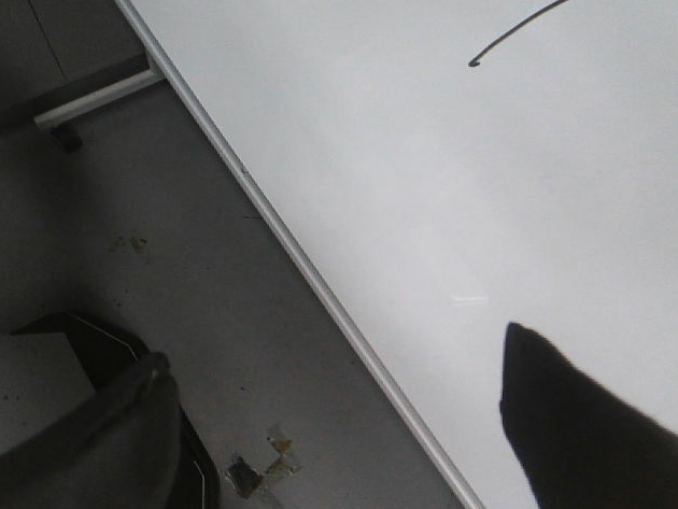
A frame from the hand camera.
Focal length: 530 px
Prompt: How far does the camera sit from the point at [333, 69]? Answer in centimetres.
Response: 42.2 centimetres

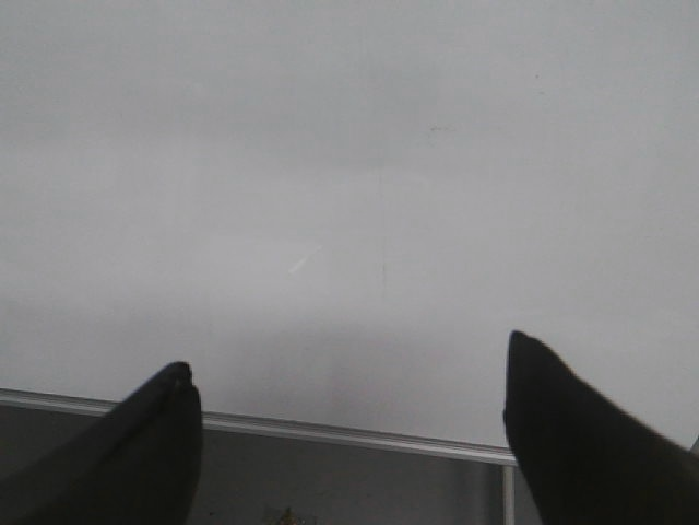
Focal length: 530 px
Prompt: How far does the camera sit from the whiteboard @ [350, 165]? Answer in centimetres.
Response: 30.0 centimetres

